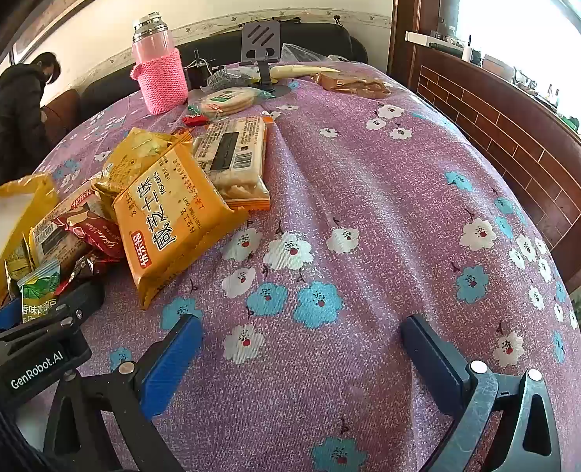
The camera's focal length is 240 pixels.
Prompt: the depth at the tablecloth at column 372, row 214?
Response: 5.6 inches.

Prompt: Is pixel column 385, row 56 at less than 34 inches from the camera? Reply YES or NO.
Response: NO.

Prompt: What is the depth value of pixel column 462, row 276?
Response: 4.2 inches.

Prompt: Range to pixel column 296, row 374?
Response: 3.6 inches.

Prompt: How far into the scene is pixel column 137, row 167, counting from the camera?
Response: 6.2 inches.

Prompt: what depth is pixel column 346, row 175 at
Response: 6.6 inches.

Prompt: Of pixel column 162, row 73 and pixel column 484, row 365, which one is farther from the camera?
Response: Pixel column 162, row 73.

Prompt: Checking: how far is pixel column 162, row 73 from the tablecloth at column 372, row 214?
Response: 14.5 inches.

